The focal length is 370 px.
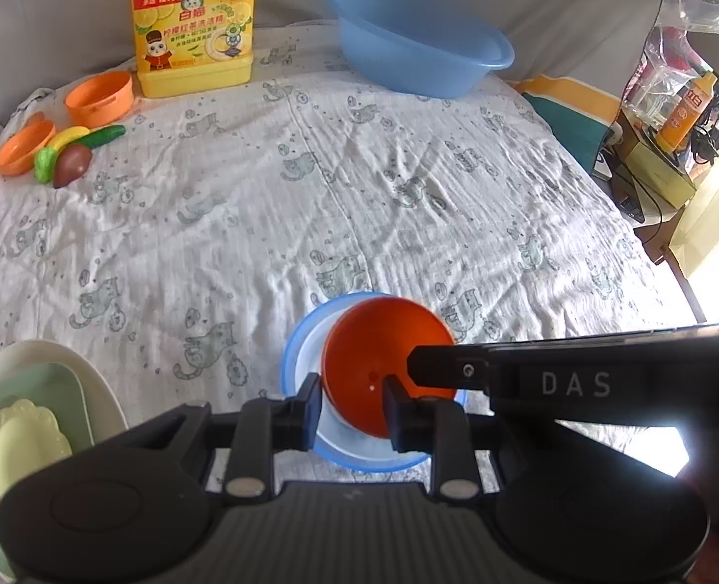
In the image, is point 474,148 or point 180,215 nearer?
point 180,215

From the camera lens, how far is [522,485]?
0.188 ft

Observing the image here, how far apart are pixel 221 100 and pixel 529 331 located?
0.403m

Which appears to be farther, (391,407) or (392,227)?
(392,227)

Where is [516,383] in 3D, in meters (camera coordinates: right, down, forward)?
(0.040, 0.023, 0.086)

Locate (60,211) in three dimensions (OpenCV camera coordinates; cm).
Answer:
(-28.5, -7.8, 25.4)

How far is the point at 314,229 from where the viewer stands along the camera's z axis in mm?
294

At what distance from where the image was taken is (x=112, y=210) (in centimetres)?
26.6

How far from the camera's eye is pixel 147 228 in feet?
0.864

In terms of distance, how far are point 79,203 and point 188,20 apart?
0.232 metres

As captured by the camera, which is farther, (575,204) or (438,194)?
(575,204)

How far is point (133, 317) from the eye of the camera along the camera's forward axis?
0.225 metres

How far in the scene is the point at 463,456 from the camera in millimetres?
72

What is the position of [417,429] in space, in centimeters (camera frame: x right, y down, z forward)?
(1.6, 3.9, 9.7)

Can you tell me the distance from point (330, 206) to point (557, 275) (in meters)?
0.222

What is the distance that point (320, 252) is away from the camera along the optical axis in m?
0.282

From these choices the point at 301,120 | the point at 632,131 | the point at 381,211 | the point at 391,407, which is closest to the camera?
the point at 391,407

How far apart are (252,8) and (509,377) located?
44.7 cm

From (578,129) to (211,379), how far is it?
65.6 centimetres

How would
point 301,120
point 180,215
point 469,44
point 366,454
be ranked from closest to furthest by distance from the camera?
1. point 366,454
2. point 180,215
3. point 301,120
4. point 469,44

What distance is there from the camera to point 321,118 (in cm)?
37.7

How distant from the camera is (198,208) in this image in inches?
11.06

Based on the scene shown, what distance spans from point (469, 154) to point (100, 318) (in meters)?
0.404
